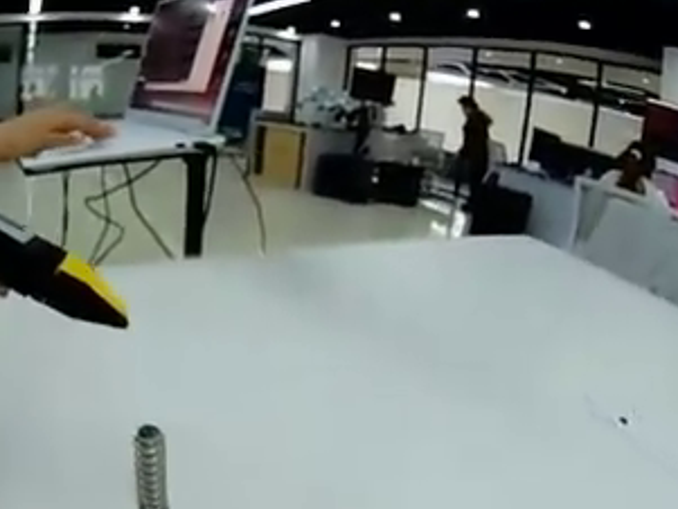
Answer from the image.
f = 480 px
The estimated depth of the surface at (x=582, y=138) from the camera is 461.6 cm.
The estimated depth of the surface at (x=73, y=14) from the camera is 440.9 cm.
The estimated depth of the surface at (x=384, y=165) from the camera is 483.0 cm.
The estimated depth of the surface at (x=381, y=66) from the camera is 591.9 cm.
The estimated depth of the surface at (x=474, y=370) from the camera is 43.2 cm.
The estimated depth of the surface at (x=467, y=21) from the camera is 511.6 cm.
